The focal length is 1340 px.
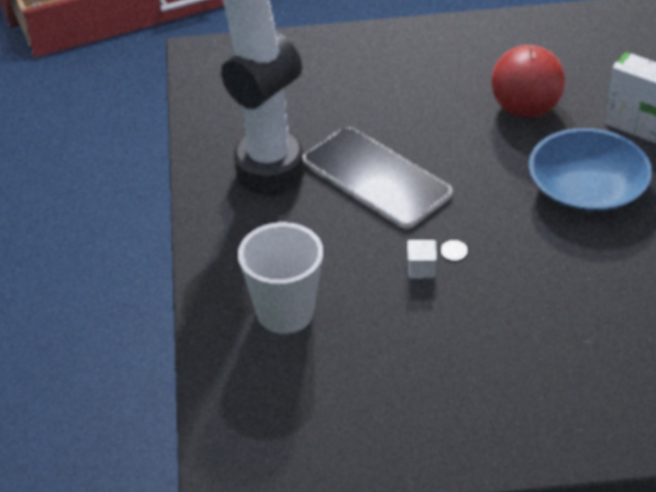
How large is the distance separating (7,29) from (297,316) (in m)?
1.716

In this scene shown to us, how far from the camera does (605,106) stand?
1414 mm

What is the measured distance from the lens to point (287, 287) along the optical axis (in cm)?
114.5

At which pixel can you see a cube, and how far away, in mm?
[421, 260], 1228 mm

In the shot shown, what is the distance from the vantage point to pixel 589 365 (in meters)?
1.164

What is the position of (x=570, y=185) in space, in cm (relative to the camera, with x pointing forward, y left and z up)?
(132.2, -23.8, 5.9)

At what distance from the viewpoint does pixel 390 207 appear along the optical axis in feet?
4.269

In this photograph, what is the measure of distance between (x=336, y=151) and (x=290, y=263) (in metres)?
0.192

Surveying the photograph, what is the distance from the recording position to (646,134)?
1.369 meters

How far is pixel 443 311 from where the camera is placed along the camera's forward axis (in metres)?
1.214

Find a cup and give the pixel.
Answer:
(282, 262)

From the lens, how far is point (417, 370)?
116.6 centimetres

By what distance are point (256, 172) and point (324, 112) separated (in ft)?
0.486

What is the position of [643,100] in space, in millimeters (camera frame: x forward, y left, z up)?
(1345, -315, 145)

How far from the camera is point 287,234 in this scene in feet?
3.917

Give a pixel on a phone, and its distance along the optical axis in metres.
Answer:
(377,177), 1.333 metres
